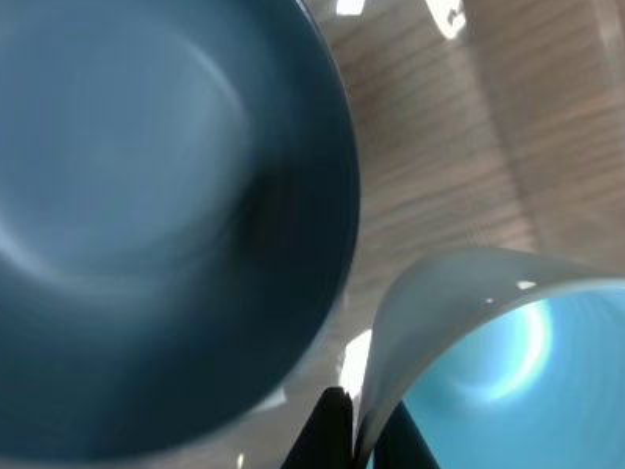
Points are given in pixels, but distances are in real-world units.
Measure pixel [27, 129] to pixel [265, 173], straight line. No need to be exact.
Approx. 86 mm.

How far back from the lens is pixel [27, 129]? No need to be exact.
Approx. 192 mm.

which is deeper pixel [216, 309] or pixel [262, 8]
Pixel [216, 309].

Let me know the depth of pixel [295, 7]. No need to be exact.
Approx. 119 mm.

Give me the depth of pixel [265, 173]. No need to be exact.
Approx. 192 mm.

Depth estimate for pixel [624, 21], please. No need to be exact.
Approx. 199 mm.

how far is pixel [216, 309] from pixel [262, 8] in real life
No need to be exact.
Approx. 106 mm.

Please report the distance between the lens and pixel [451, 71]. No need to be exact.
Approx. 210 mm.

